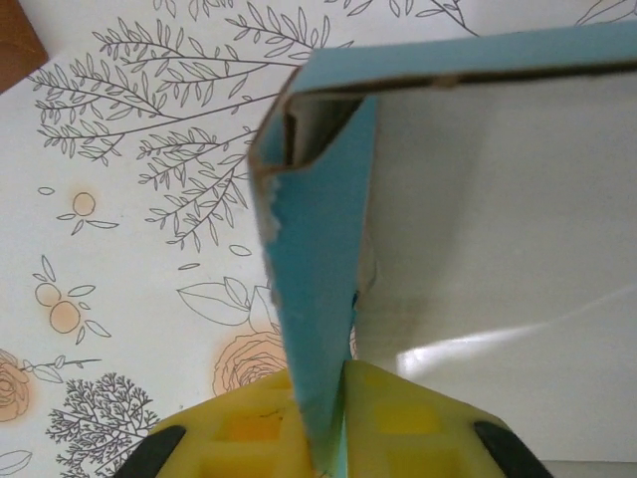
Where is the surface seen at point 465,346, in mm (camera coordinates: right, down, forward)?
(45, 33, 121)

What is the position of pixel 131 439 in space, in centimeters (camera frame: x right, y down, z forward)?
(-3.0, 3.2, 6.1)

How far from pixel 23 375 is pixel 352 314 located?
0.129 m

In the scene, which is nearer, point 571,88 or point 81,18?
point 571,88

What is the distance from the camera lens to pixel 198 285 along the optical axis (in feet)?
0.433

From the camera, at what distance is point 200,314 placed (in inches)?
5.25

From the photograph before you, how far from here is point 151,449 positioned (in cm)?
6.0

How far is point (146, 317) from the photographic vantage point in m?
0.136

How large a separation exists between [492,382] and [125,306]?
126mm

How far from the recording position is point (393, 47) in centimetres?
11.3

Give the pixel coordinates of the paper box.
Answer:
(318, 280)

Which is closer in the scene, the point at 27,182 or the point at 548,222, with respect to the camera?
the point at 548,222

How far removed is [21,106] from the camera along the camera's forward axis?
13.1 centimetres

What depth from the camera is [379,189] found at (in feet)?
0.378

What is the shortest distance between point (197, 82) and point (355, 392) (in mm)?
104

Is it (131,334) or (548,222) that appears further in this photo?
(131,334)

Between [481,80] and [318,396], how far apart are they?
0.091 m

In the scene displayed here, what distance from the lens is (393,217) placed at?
11.6 centimetres
